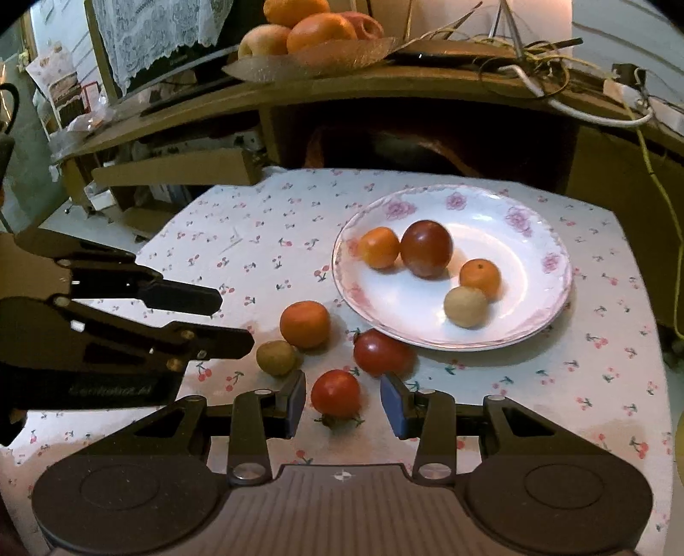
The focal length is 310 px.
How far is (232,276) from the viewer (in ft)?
0.95

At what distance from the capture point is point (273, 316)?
0.25 metres

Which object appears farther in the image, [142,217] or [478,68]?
[142,217]

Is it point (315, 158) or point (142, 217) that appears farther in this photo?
point (142, 217)

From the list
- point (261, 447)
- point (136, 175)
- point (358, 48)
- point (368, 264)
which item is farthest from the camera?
point (136, 175)

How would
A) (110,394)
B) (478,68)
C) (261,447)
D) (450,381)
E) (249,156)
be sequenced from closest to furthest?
(261,447) < (110,394) < (450,381) < (478,68) < (249,156)

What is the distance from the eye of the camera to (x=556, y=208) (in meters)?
0.28

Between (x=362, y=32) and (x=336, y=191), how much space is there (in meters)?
0.23

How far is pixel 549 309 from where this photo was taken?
17.0cm

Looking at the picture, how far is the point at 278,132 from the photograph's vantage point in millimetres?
407

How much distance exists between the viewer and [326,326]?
0.21 metres

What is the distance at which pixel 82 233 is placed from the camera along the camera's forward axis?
1148 millimetres

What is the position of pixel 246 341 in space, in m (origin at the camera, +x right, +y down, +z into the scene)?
(-0.056, 0.023, 0.175)

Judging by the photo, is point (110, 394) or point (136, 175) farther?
point (136, 175)

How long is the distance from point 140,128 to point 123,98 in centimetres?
54.2

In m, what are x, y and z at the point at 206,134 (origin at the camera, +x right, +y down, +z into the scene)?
(-0.238, -0.288, 0.458)

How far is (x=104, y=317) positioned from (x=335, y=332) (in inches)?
6.20

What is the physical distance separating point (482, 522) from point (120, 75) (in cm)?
115.5

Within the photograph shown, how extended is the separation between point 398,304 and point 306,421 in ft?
0.34

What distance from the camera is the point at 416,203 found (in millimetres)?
281

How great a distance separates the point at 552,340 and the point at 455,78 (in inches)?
10.60

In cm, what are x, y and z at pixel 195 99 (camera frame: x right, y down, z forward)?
(-29.8, -40.5, 48.9)

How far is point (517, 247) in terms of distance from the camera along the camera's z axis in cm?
23.6
